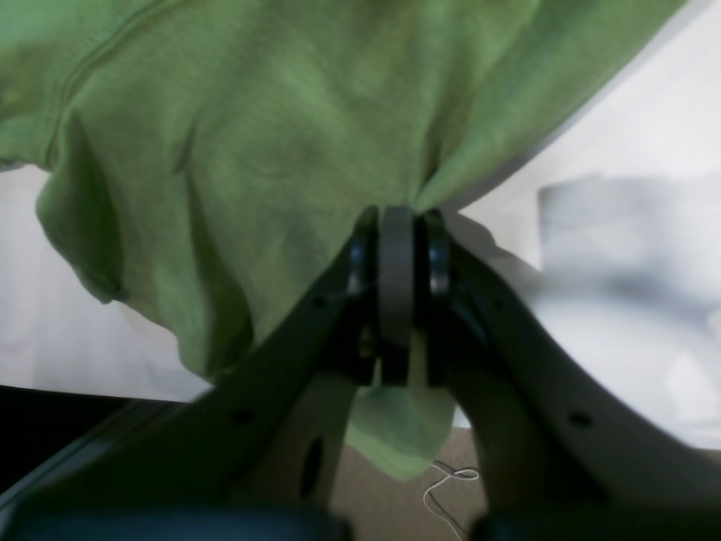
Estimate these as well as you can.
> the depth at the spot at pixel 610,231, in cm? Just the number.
9
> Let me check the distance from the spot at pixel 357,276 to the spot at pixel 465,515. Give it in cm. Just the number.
119
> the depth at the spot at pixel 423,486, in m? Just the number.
1.08
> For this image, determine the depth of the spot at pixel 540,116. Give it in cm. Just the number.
9
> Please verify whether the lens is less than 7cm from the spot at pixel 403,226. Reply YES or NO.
NO
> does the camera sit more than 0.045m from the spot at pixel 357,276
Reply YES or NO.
YES
